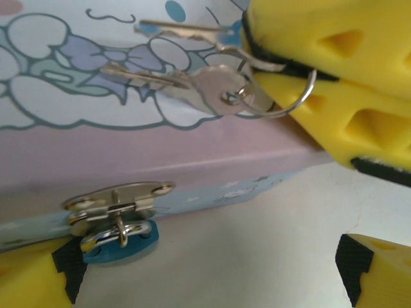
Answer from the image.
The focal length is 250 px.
Prompt: Exercise: find the lateral displacement from the fingertips to the padlock @ (128, 251).
Response: Looks like 3.0cm left.

Prompt: The pale blue cartoon tin @ (129, 161) — how much sideways and how much up or down to line up?
Response: You'd go 1.5cm left and 5.1cm up.

